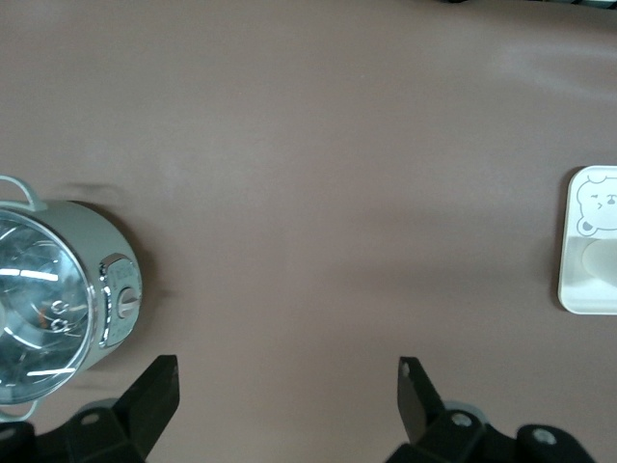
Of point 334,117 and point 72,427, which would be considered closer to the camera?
point 72,427

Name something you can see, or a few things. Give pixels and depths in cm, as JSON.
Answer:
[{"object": "lidded pot", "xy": [47, 318], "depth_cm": 50.3}]

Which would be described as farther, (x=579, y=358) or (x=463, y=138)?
(x=579, y=358)

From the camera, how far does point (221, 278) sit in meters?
0.568

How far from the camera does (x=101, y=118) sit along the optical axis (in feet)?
1.781

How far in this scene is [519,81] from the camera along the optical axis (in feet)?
1.748

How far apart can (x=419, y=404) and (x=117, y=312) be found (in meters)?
0.457

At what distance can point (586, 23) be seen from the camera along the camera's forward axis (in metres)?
0.523

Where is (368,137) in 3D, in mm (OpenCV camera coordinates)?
(83, -143, 543)

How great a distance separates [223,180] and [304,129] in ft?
0.461

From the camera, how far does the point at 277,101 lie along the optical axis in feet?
1.767

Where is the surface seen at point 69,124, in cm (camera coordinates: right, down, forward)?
(-35.5, -16.3, 54.4)

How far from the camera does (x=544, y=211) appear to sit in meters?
0.553

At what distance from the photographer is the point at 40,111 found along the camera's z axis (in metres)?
0.543

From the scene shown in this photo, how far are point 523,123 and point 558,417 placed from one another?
0.460 m

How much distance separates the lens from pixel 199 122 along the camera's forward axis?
0.543 m

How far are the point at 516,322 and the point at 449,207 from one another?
208 mm
